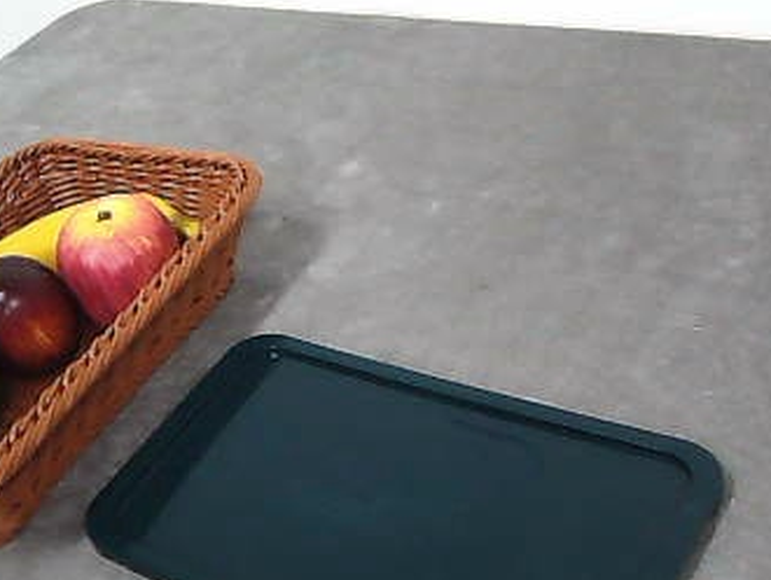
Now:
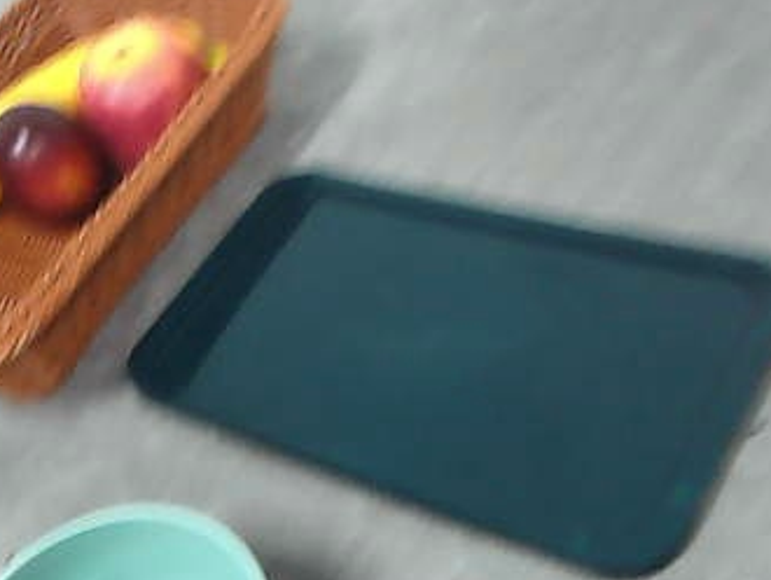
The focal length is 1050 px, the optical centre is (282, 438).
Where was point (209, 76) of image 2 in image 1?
[184, 242]
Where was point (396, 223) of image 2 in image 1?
[351, 390]
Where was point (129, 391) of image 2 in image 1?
[86, 541]
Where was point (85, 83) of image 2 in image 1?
[66, 241]
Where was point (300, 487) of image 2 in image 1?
out of view
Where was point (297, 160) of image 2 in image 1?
[262, 322]
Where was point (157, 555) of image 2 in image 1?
out of view
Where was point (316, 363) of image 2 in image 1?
[270, 523]
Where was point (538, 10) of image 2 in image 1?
[489, 198]
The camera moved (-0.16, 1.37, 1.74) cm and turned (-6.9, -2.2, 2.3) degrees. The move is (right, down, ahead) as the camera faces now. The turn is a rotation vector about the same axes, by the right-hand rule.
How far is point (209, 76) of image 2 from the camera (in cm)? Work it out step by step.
Match in image 1: (184, 242)
Lens distortion: small
Without the rotation = (184, 242) rotated by (6.9, 2.2, -2.3) degrees = (212, 112)
Disparity in y = 112 - 76 = 36 px
Pixels from centre = 112 - 438 = -326 px
Depth = (focal length * move down - pixels from centre * move ahead) / disparity = (1050 * 1.37 - (-326) * 1.74) / 36 = (1438.5 - (-567.24)) / 36 = 2005.74 / 36 = 55.7 cm
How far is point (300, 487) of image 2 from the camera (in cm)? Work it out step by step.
Match in image 1: out of view, so can't triangulate
Depth: about 44.1 cm
